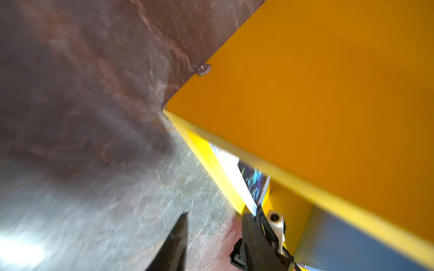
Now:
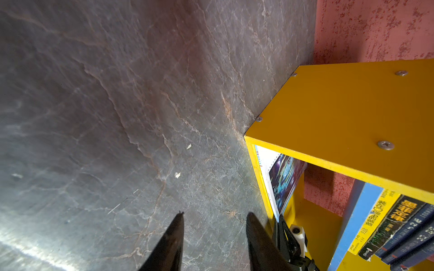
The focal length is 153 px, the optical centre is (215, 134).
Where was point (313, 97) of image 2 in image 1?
[328, 16]
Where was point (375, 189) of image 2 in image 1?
out of view
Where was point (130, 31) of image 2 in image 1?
out of view
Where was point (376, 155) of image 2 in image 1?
out of view
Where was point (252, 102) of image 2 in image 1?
[179, 19]
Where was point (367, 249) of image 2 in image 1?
out of view
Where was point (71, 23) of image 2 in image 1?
out of view
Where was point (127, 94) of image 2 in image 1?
out of view
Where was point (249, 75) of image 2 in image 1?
out of view
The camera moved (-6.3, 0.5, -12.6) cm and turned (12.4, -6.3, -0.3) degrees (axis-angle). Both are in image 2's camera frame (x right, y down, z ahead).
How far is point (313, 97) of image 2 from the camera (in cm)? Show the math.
Match in image 1: (328, 16)
Lens distortion: small, but non-square pixels can throw off triangulation
Depth ≈ 22.4 cm
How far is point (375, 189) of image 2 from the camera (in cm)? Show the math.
Match in image 1: out of view, so can't triangulate
Depth ≈ 13.7 cm
